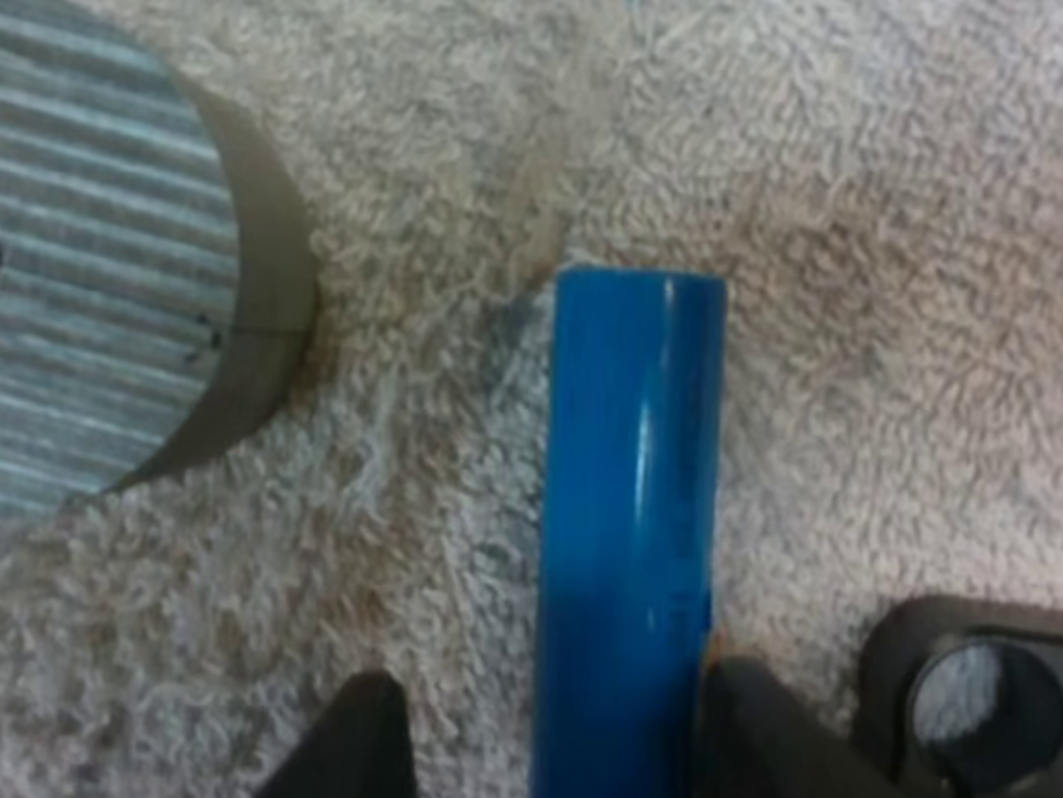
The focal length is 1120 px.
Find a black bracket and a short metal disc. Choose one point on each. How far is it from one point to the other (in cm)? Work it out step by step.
Black bracket: pixel (975, 715), depth ≈ 12.2 cm
Short metal disc: pixel (54, 250), depth ≈ 10.2 cm
Offset across the image ≈ 10.2 cm
Depth offset = 12.2 - 10.2 = 2.0 cm
Total distance = √(offset across the image² + depth offset²) = √(10.2² + 2.0²) = 10.4 cm
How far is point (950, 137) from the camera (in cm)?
12.5
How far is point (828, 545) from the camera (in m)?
0.129
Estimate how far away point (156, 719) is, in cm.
13.2
